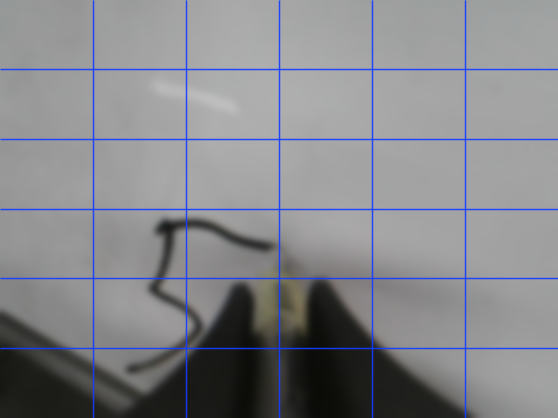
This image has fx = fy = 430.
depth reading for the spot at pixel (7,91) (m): 0.24
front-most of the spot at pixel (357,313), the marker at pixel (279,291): marker at pixel (279,291)
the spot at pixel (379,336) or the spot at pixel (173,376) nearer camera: spot at pixel (173,376)
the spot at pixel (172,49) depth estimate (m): 0.20
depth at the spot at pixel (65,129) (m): 0.23
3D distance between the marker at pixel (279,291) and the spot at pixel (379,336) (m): 0.08
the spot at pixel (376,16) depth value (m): 0.16
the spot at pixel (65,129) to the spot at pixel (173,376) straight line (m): 0.20
